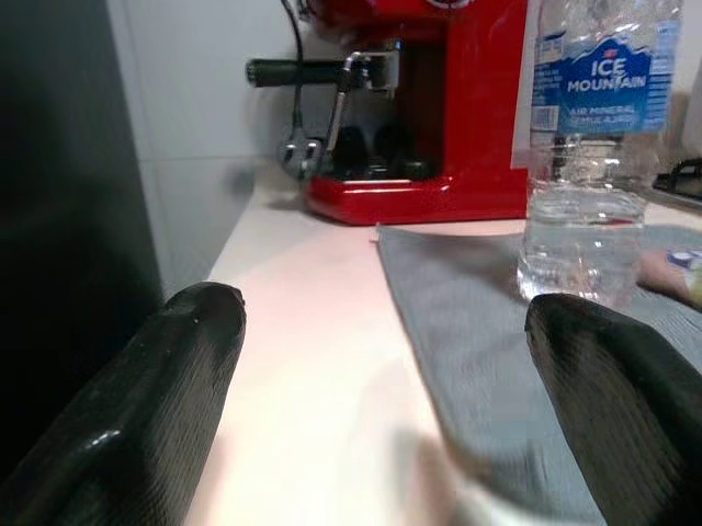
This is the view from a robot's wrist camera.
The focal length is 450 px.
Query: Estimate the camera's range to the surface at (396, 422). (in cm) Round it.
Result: 17 cm
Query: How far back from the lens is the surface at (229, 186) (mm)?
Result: 610 mm
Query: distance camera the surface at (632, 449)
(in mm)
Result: 66 mm
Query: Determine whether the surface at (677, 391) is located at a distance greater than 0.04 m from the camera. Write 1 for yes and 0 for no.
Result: 1
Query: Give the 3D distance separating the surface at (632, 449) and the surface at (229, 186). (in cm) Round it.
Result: 60 cm
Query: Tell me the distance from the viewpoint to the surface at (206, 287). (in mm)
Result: 89 mm
